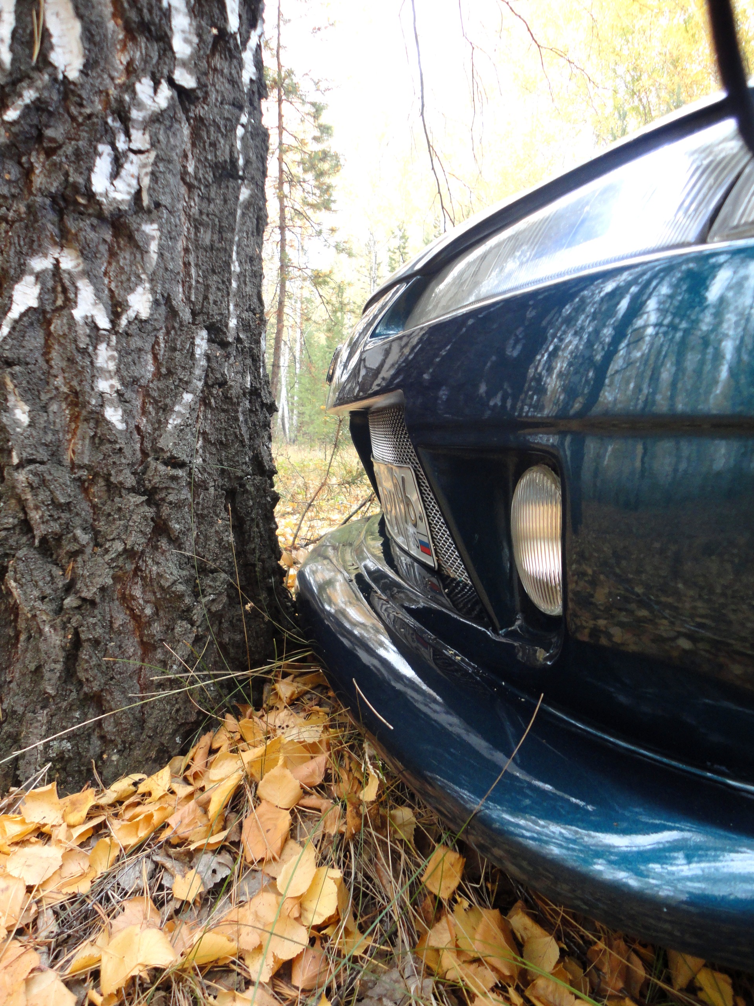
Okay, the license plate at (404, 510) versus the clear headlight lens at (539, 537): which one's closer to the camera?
The clear headlight lens

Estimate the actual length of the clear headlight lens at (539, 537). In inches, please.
About 4.5 inches

